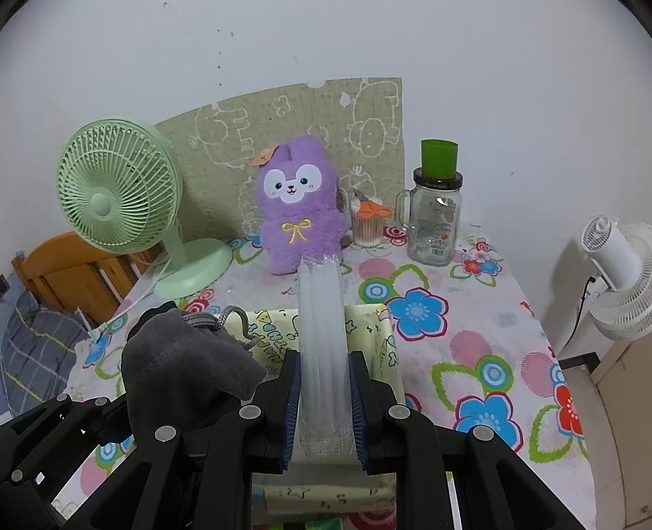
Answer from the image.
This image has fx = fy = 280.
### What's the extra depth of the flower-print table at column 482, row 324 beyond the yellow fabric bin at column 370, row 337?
2.7 in

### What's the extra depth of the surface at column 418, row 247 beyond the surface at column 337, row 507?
11.6 in

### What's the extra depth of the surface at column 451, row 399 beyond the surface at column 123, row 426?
5.8 in

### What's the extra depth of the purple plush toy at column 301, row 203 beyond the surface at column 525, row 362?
6.0 in

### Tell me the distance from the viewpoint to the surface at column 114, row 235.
12.1 in

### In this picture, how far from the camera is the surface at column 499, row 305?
12.8 in

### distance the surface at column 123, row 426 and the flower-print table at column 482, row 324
14.4 in

